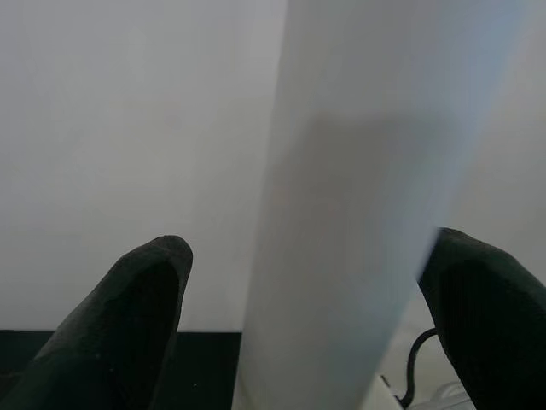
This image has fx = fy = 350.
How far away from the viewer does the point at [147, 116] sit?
Approximately 0.308 meters.
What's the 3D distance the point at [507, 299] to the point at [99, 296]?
Somewhere around 0.079 meters.
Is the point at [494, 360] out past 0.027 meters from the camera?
Yes
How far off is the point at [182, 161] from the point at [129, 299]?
About 0.276 meters.
